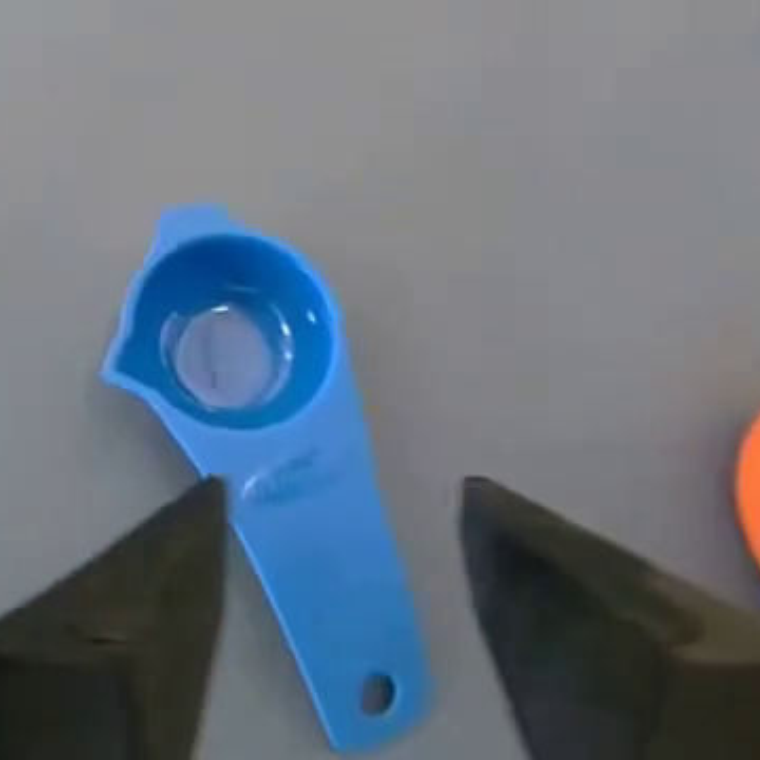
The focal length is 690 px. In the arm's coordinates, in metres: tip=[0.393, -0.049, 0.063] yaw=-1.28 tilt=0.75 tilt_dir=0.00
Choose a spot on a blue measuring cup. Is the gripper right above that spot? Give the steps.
Blue measuring cup: pixel (243, 433)
Going straight down, the gripper lands at: (264, 551)
Gap right in the image ≈ -0.007 m
Gap up in the image ≈ 0.027 m
Image right, in the arm's axes = (cos(yaw), sin(yaw)) = (cos(-1.28), sin(-1.28)) = (0.287, -0.958)
Image up, in the arm's axes = (-sin(yaw), cos(yaw)) = (0.958, 0.287)
Move = gap right × image right + gap up × image up = -0.007 × (0.287, -0.958) + 0.027 × (0.958, 0.287) = (0.024, 0.014) m
Target = tip + move = (0.393, -0.049) + (0.024, 0.014) = (0.417, -0.035) m
Length of the move = √(0.024² + 0.014²) = 0.028 m
Lined up (within 0.02 m)? 0.028 ≥ 0.02, so no
